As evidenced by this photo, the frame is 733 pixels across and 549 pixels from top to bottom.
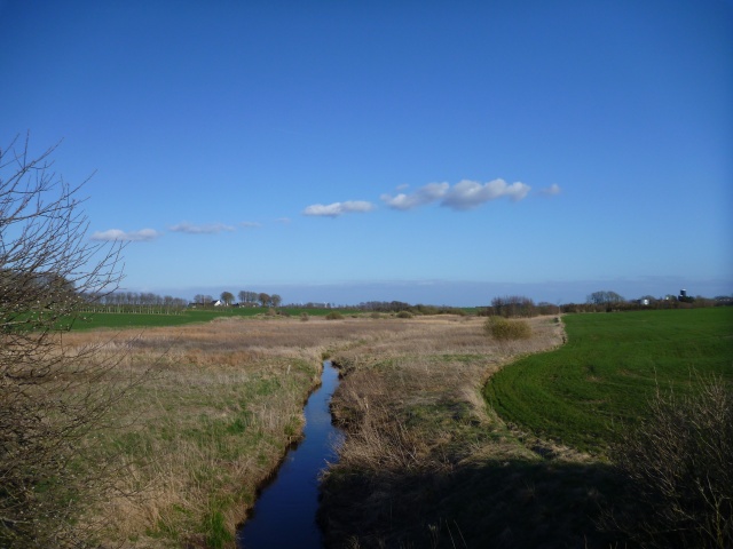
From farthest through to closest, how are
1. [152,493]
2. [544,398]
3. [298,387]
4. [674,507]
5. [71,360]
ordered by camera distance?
[298,387], [544,398], [152,493], [71,360], [674,507]

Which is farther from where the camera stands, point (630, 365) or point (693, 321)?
point (693, 321)

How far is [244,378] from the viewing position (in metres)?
25.1

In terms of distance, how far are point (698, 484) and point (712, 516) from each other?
32 cm

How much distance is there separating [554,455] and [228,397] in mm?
12818

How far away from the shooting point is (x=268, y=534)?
12.3 meters

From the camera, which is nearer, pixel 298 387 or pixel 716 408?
pixel 716 408

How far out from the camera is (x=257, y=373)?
88.7 ft

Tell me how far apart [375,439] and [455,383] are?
912cm

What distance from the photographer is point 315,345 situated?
1688 inches

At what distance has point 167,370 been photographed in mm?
25984

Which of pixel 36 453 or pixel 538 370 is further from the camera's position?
pixel 538 370

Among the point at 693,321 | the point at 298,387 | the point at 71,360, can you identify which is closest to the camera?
the point at 71,360

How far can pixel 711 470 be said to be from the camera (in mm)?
5883

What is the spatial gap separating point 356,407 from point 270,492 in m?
7.36

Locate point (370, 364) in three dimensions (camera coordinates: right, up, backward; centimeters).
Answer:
(23, -520, -3212)

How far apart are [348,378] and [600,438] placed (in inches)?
626

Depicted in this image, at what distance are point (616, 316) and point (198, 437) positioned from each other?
246 feet

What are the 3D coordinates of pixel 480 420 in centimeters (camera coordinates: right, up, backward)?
(330, -423, -1609)

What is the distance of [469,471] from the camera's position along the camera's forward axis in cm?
1188

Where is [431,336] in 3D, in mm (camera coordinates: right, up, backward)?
(5776, -5571, -49562)

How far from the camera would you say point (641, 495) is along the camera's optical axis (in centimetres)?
698

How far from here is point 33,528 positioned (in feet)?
19.9
